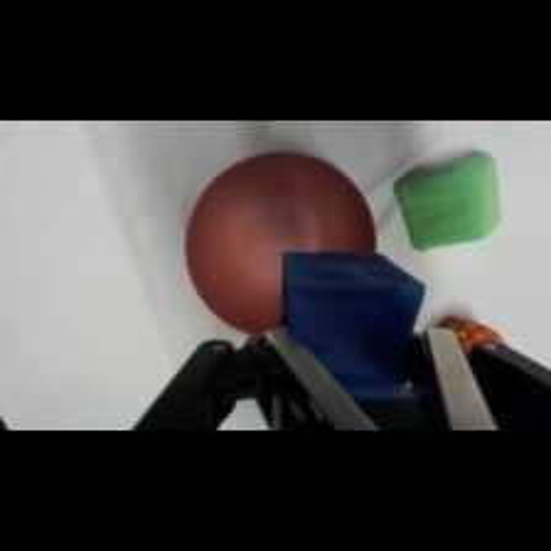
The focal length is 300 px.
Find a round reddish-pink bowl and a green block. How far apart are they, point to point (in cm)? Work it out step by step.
Round reddish-pink bowl: pixel (259, 210), depth ≈ 31.3 cm
Green block: pixel (458, 202), depth ≈ 28.6 cm
Offset in the image plane ≈ 19.3 cm
Depth offset = 31.3 - 28.6 = 2.7 cm
Straight-line distance = √(offset in the image plane² + depth offset²) = √(19.3² + 2.7²) = 19.5 cm
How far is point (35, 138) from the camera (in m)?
0.288
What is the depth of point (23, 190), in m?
0.300
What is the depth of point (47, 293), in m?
0.331
